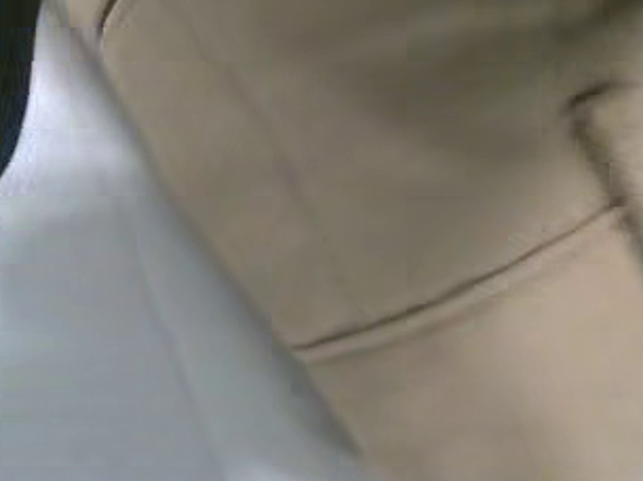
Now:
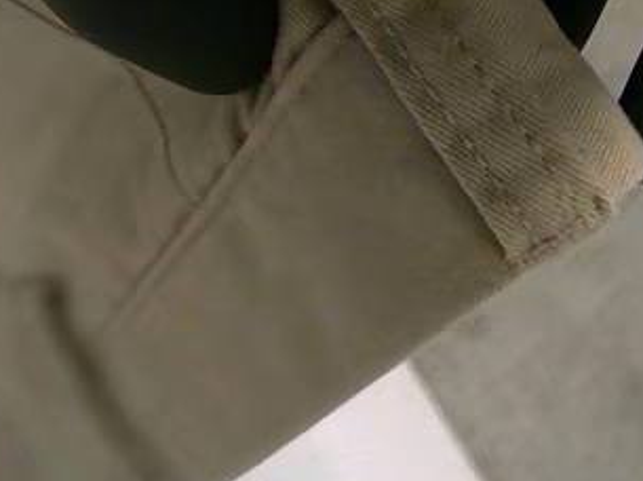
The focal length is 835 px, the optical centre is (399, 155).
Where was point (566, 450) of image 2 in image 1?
out of view
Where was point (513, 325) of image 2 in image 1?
out of view
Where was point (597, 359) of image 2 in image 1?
out of view
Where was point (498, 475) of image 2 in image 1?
out of view
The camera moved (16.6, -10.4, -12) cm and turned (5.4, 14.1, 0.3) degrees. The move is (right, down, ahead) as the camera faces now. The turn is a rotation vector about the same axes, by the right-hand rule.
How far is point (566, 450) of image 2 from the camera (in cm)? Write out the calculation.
Match in image 1: out of view, so can't triangulate
Depth ≈ 67.7 cm
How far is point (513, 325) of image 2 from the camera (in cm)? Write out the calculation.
Match in image 1: out of view, so can't triangulate
Depth ≈ 69.9 cm
